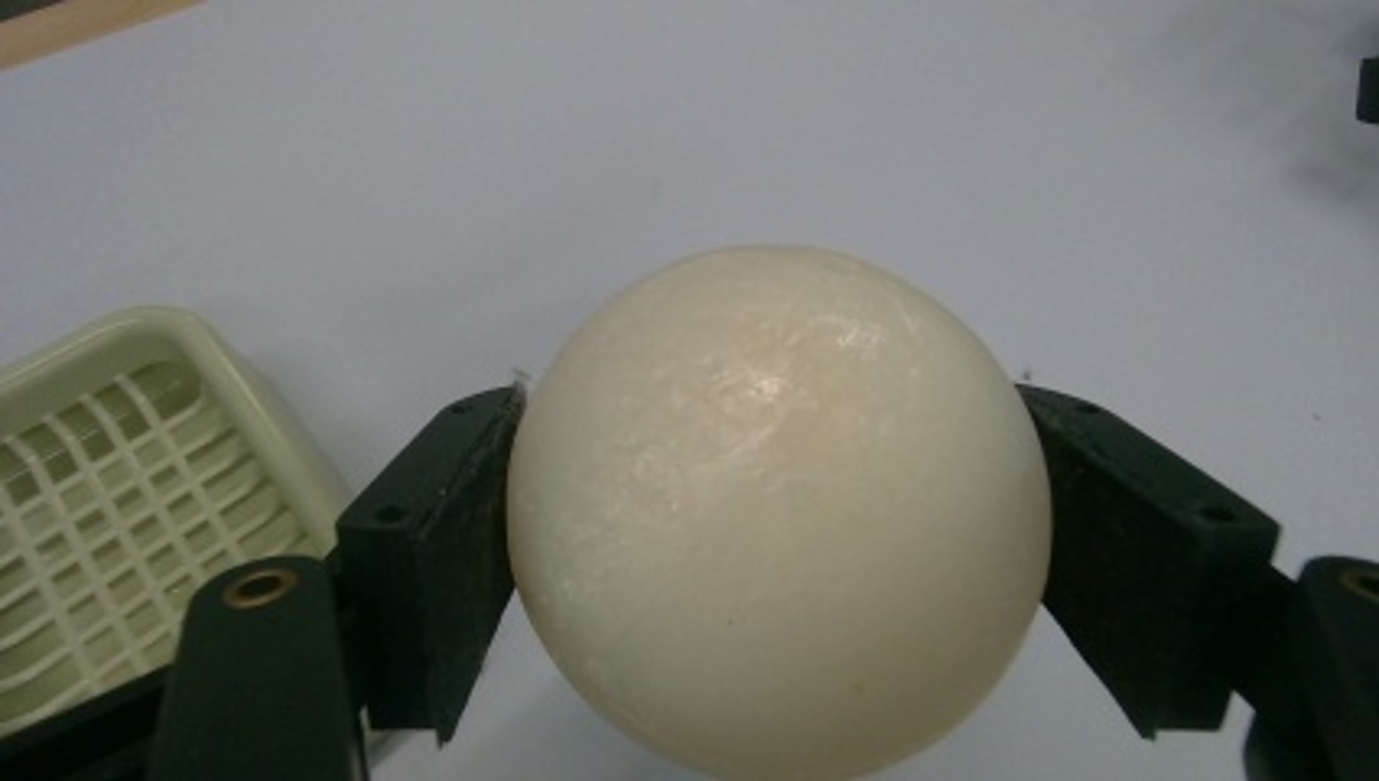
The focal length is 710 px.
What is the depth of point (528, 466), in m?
0.081
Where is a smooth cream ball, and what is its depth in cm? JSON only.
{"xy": [778, 479], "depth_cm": 7.2}
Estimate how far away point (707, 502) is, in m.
0.072
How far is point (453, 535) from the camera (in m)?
0.072
